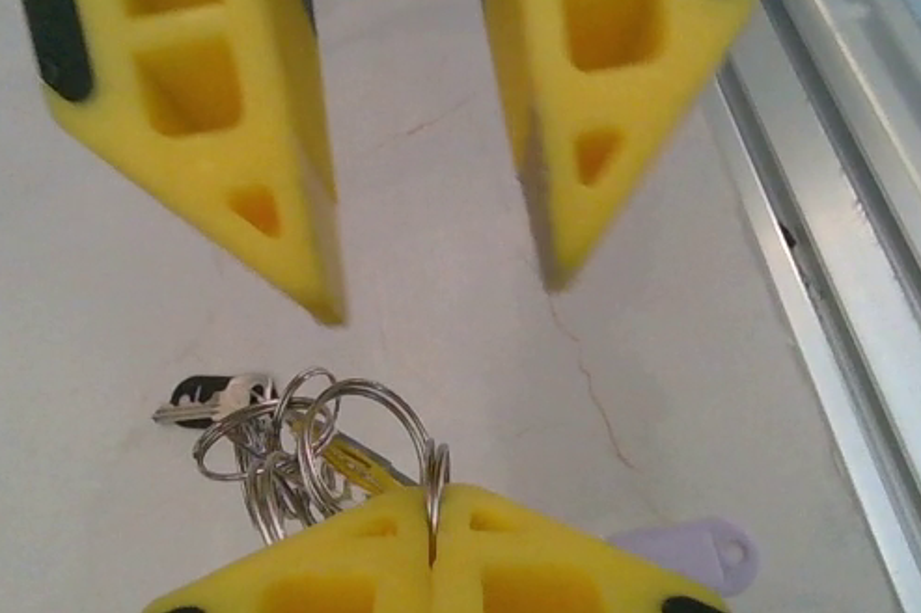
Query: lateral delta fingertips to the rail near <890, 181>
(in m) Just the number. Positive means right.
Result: 0.167
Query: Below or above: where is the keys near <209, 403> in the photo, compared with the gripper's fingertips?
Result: above
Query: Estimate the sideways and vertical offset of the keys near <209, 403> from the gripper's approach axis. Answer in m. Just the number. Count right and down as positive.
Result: [-0.090, 0.111]
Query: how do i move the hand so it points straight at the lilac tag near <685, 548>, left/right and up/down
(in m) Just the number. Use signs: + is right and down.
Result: [0.080, 0.112]
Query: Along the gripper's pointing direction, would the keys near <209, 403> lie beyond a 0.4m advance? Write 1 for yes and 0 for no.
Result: 0
